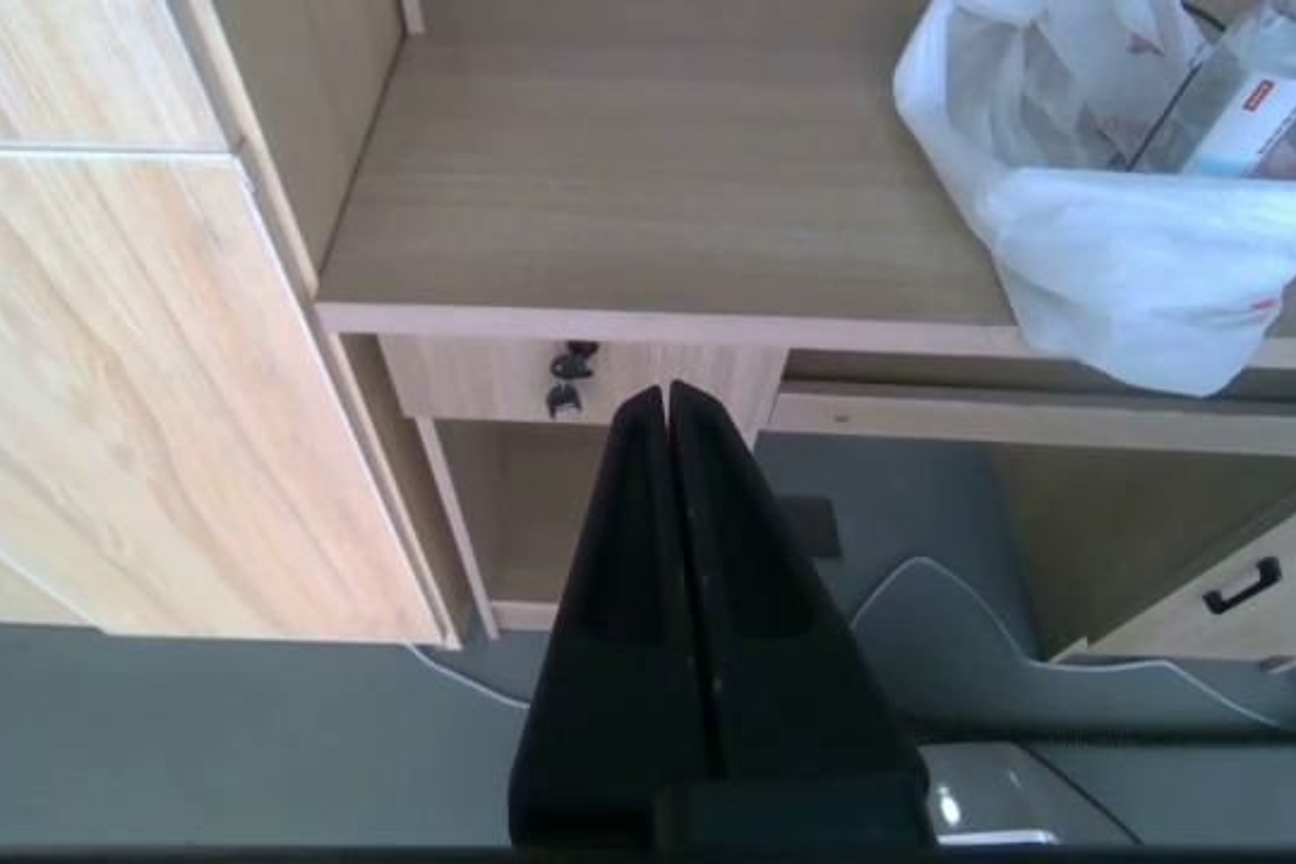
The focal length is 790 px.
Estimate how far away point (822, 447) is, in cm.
122.5
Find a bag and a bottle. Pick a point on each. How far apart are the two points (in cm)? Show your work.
Bag: pixel (1150, 262), depth: about 41.3 cm
Bottle: pixel (1285, 49), depth: about 37.8 cm
Offset in the image plane: about 10.5 cm
Depth offset = 41.3 - 37.8 = 3.5 cm
Straight-line distance = sqrt(offset in the image plane^2 + depth offset^2) = sqrt(10.5^2 + 3.5^2) = 11.1 cm
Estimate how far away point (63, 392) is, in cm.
58.3
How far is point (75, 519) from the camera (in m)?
0.754
